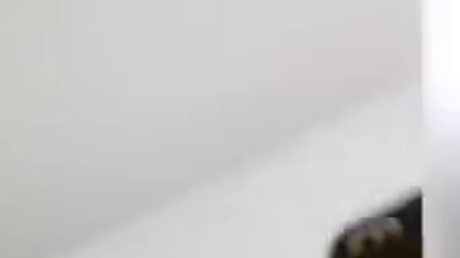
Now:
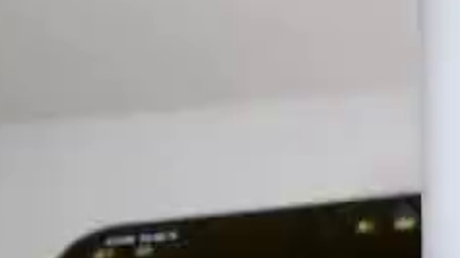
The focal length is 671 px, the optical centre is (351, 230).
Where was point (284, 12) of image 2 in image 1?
[379, 13]
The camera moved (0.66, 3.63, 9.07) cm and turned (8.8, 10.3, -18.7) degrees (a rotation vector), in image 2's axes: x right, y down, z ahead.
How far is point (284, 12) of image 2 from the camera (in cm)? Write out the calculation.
Match in image 1: (379, 13)
Lens distortion: small
Without the rotation = (379, 13) rotated by (-8.8, -10.3, 18.7) degrees = (311, 121)
Disparity in y = 121 - 12 = 109 px
Pixels from centre = 121 - 230 = -109 px
Depth = (focal length × move down - pixels from centre × move ahead) / disparity = (671 × 3.63 - (-109) × 9.07) / 109 = (2435.73 - (-988.63)) / 109 = 3424.36 / 109 = 31.4 cm
